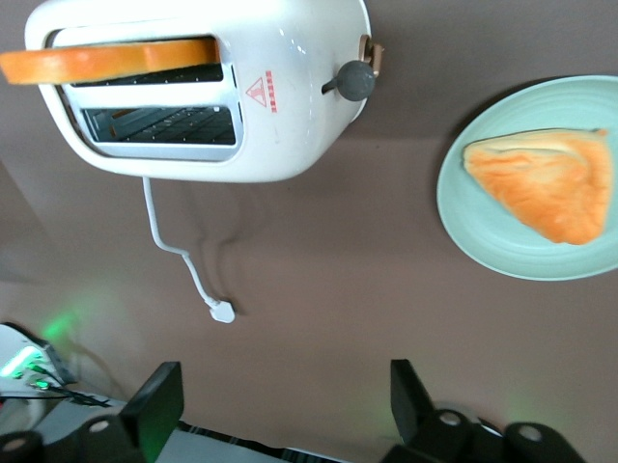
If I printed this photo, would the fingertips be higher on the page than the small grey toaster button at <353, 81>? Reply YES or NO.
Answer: NO
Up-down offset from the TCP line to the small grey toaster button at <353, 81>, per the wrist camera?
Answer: up by 5.3in
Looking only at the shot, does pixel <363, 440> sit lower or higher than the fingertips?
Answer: lower
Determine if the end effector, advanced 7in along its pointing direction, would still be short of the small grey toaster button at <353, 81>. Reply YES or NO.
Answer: NO
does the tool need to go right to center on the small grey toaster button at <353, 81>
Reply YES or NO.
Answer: YES
